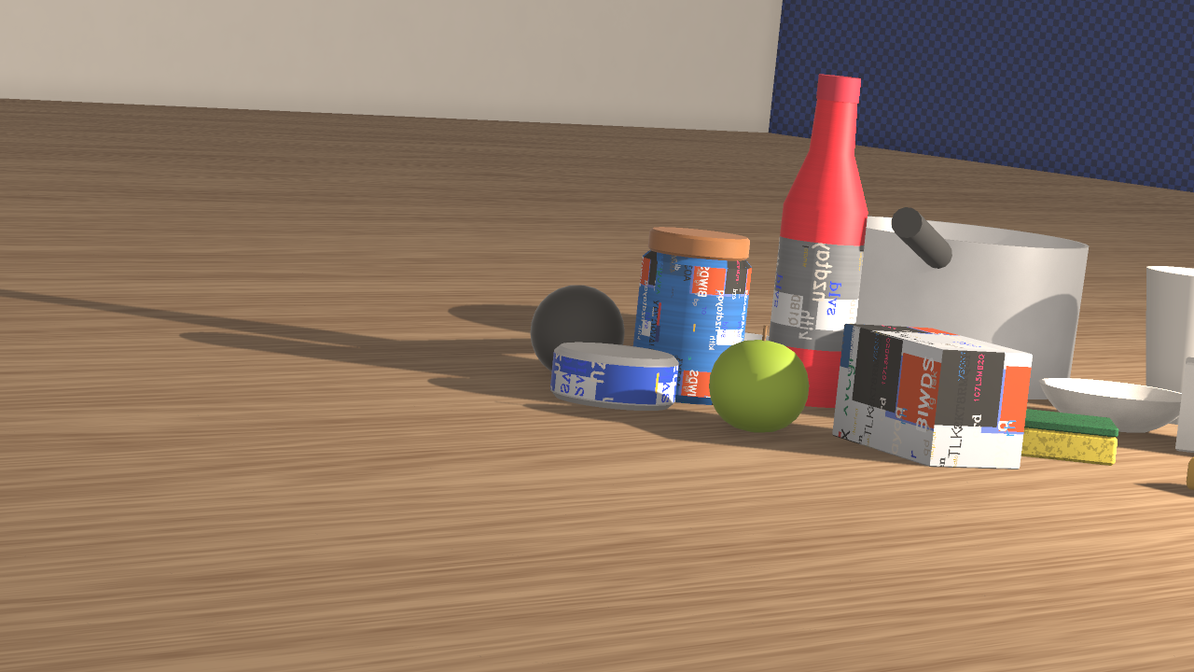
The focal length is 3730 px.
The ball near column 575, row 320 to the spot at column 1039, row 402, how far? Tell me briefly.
approx 0.40 m
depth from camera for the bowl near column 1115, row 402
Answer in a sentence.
I'd estimate 2.63 m.
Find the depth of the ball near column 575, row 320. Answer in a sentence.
I'd estimate 2.60 m.
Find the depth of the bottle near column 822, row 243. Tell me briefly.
About 2.61 m from the camera.
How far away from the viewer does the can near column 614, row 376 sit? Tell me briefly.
2.49 m or so.
